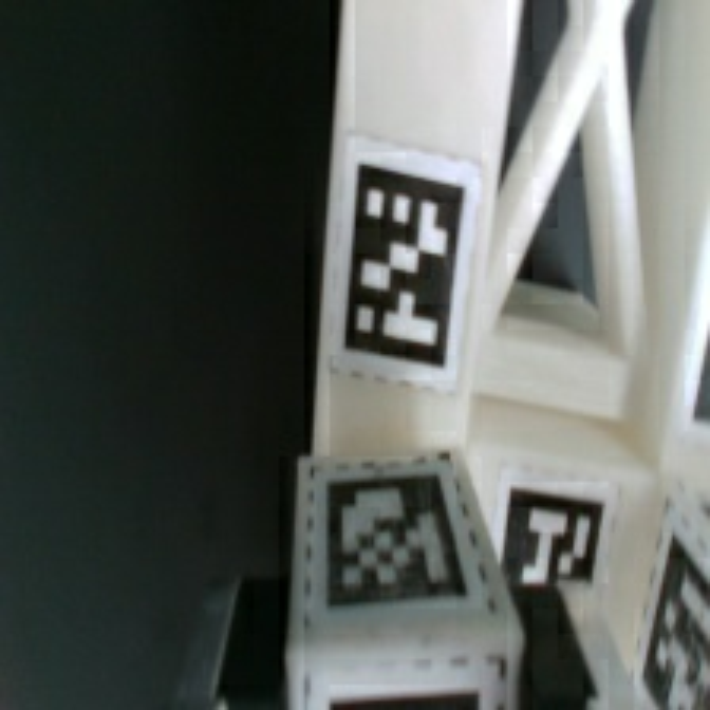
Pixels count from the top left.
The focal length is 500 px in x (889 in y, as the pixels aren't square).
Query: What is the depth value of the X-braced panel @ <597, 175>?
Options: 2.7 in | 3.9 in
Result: 3.9 in
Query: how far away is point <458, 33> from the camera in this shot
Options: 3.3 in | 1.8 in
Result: 3.3 in
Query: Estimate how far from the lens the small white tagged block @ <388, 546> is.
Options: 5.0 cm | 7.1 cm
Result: 7.1 cm
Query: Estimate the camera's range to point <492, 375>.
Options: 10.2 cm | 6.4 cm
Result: 10.2 cm
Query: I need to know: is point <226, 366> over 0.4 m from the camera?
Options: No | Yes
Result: No
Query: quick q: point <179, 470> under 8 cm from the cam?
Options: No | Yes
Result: No
